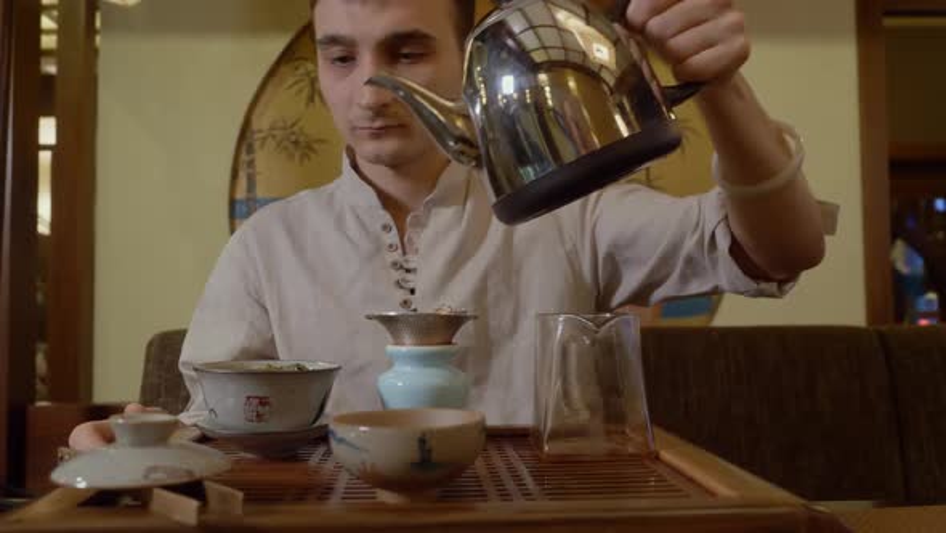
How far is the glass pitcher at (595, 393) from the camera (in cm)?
77.8
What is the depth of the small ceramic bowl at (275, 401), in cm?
64.1
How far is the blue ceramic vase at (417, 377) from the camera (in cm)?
74.9
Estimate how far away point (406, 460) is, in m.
0.51
